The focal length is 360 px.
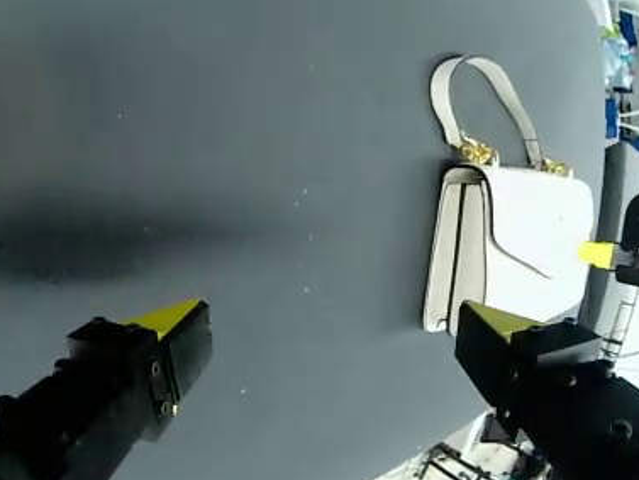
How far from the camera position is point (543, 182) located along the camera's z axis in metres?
0.26

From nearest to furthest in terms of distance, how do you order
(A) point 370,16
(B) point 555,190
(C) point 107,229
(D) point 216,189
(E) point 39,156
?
1. (E) point 39,156
2. (C) point 107,229
3. (D) point 216,189
4. (A) point 370,16
5. (B) point 555,190

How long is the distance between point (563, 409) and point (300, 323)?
170 mm

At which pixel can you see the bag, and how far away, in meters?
(514,238), 0.239 meters

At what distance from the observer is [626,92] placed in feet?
9.68

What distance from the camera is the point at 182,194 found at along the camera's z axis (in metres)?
0.16

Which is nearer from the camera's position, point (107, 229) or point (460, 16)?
point (107, 229)

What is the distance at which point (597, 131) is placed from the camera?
0.51 metres

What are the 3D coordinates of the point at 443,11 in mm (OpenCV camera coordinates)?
(95, -173, 222)

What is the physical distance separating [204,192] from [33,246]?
0.09 m

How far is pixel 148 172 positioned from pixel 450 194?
0.654 feet

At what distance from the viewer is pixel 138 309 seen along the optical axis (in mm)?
158

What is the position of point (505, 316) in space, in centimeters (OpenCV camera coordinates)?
(5.4, 2.4, 9.4)

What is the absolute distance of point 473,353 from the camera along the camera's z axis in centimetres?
9.8

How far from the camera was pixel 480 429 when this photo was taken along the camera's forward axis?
5.677 feet

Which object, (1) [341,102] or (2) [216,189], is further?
(1) [341,102]

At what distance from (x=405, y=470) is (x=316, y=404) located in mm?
2548

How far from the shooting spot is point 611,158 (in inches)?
32.15
